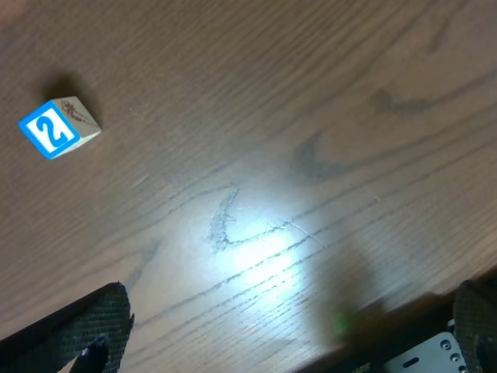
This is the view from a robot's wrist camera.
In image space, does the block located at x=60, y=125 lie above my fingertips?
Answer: yes
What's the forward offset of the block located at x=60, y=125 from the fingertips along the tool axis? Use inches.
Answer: about 5.5 in
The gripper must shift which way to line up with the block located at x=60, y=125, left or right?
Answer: left
